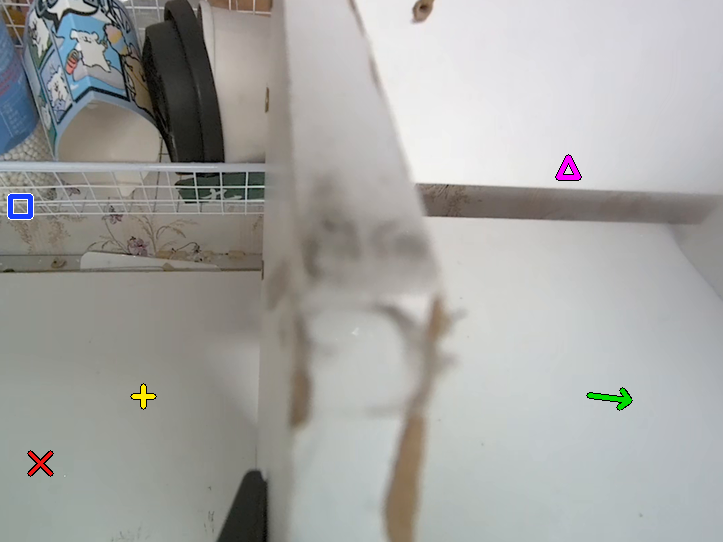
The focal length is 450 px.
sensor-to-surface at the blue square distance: 0.221m
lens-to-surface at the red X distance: 0.333m
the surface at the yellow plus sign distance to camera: 0.380m
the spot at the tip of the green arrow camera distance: 0.156m
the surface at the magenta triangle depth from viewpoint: 0.168m
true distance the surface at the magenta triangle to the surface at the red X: 0.399m
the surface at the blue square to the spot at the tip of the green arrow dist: 0.281m
